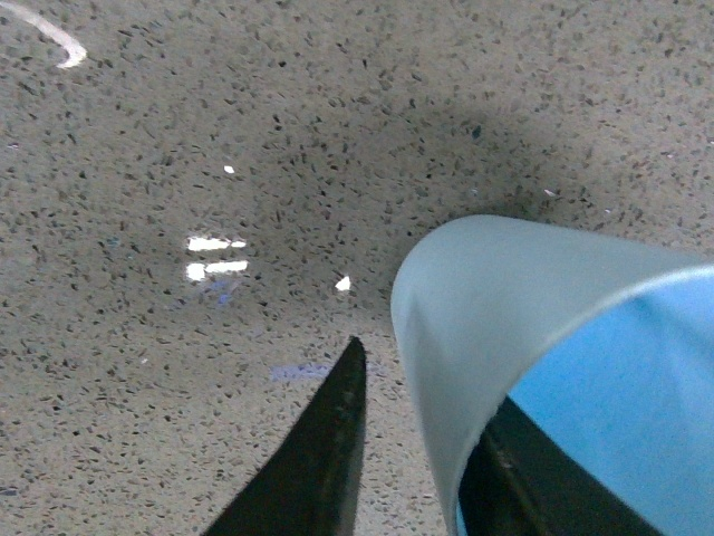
pixel 368,97 z distance from camera - 0.133 m
foreground pick, pixel 519,474 vs pixel 588,32 - pixel 519,474
farthest of pixel 466,351 and pixel 650,347 - pixel 650,347
pixel 519,474 to pixel 466,351 dist - 0.023 m
Euclidean distance pixel 368,97 to pixel 674,24 - 0.100 m
